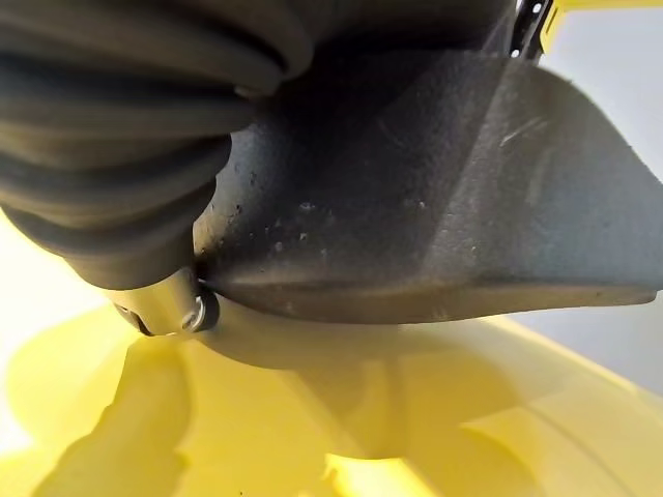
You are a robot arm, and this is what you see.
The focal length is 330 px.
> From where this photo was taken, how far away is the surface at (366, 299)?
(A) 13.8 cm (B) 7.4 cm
B
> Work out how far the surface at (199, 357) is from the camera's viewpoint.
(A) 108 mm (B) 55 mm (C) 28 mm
A
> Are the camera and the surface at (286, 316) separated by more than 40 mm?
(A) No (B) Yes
B
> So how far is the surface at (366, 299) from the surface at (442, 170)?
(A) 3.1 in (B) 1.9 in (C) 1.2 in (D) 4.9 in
C
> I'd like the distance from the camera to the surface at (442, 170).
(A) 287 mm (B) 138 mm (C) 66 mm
C
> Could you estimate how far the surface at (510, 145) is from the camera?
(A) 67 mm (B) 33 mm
A
